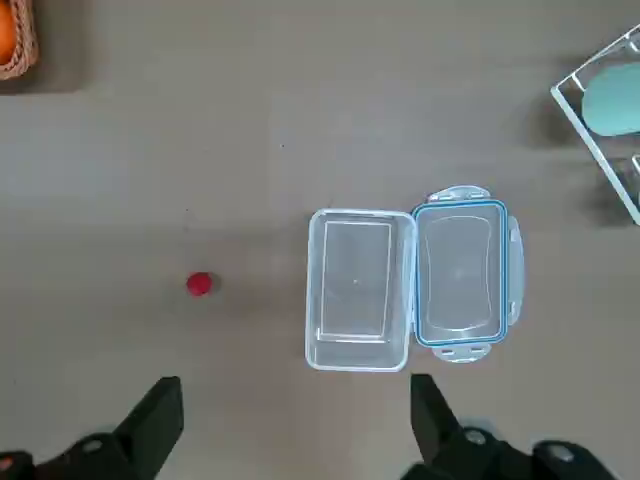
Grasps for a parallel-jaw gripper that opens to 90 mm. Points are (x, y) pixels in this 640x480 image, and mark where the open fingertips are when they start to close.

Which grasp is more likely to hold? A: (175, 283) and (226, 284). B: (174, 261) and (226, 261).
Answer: A

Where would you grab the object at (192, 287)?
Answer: [[188, 268], [212, 297]]

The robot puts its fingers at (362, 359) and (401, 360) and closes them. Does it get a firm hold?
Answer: No

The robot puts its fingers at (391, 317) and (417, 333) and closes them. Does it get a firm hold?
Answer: Yes

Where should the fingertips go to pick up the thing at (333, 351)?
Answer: [[295, 282], [324, 283]]

